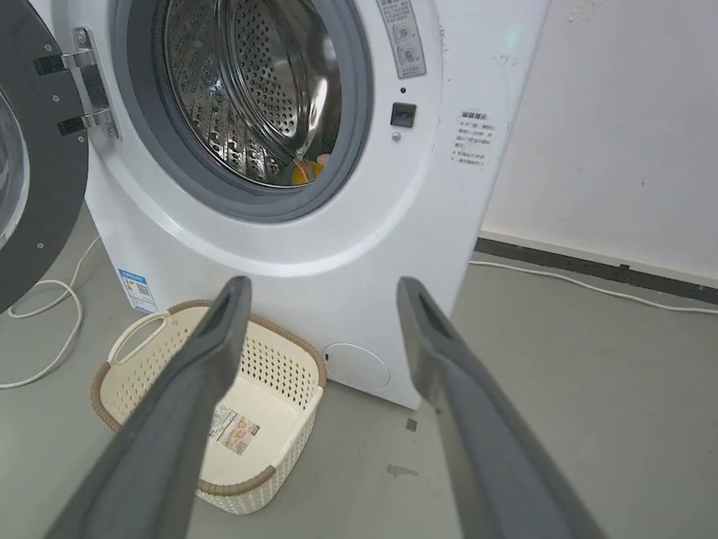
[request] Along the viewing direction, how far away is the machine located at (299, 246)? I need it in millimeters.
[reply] 506mm
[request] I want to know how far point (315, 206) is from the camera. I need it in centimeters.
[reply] 46.0cm
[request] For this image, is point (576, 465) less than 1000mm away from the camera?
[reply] Yes
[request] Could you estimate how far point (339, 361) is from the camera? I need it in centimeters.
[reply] 60.4cm
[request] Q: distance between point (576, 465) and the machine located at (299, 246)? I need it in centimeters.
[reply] 55.0cm
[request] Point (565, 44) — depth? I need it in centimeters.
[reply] 72.8cm
